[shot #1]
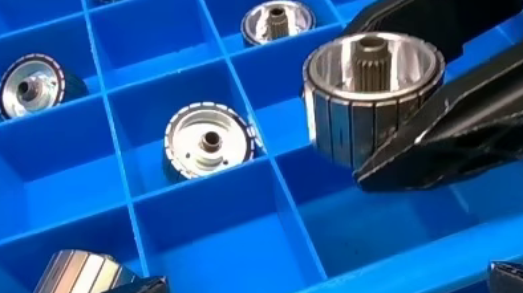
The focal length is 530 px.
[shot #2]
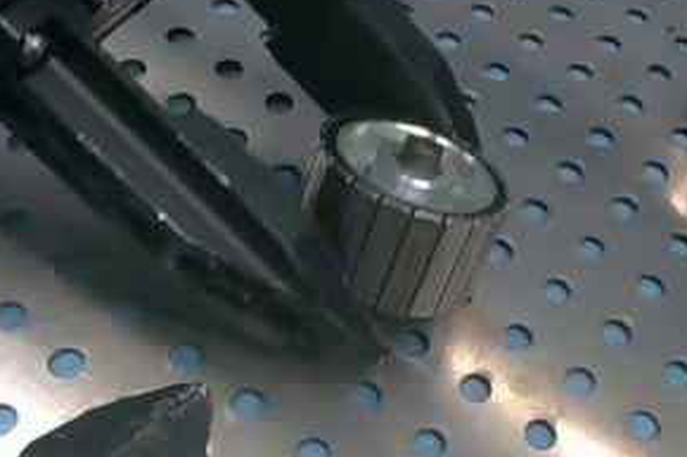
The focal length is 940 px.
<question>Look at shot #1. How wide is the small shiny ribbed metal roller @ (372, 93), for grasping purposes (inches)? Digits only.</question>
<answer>1.6</answer>
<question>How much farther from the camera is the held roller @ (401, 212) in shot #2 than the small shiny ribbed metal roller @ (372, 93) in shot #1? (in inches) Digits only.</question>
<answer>1.6</answer>
